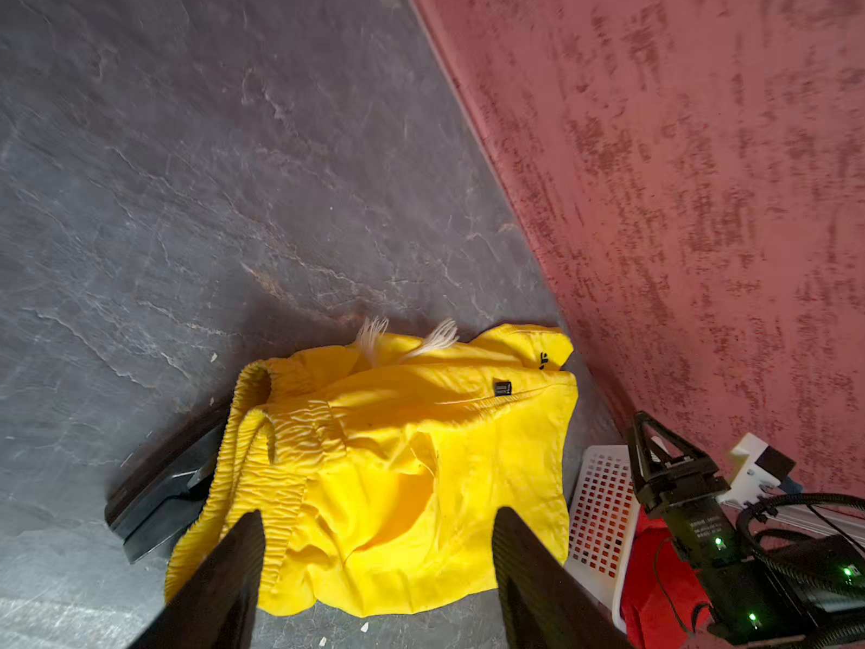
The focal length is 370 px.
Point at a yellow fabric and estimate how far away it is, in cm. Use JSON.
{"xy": [380, 460], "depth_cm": 23.8}
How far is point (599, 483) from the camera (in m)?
0.61
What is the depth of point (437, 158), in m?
0.40
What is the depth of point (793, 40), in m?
0.28
